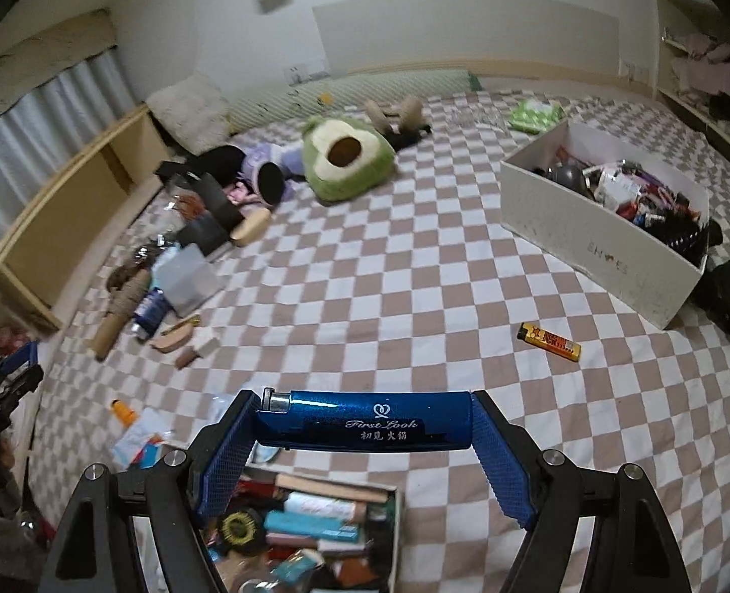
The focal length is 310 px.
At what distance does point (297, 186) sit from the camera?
64.8cm

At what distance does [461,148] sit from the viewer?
61.2cm

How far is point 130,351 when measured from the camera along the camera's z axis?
0.44 meters

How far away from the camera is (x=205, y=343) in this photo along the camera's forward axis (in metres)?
0.41

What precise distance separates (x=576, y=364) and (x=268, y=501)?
0.34 metres

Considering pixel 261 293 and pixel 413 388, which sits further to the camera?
pixel 261 293

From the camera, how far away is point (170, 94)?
730 millimetres

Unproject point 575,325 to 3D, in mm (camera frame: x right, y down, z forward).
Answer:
(254, 32, 313)

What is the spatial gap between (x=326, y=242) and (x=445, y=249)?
19.0 cm

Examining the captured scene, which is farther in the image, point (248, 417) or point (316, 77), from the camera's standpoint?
point (316, 77)

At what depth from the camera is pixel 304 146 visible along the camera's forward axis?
56.2 cm

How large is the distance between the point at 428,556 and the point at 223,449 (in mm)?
245

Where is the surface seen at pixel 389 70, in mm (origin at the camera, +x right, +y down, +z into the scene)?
(88, -824, 911)

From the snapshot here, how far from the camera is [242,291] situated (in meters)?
0.48

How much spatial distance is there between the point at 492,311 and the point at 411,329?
0.339ft

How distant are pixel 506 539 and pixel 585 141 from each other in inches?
24.46

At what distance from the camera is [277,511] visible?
0.711 feet

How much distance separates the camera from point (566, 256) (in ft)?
1.21

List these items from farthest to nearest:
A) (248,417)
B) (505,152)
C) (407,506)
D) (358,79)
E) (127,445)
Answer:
1. (358,79)
2. (505,152)
3. (127,445)
4. (407,506)
5. (248,417)

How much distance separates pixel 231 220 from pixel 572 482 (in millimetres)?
618

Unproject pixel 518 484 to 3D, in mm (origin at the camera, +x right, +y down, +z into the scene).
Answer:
(40, 48, 63)

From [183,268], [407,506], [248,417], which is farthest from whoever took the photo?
[183,268]

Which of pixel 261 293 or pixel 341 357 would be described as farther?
pixel 261 293
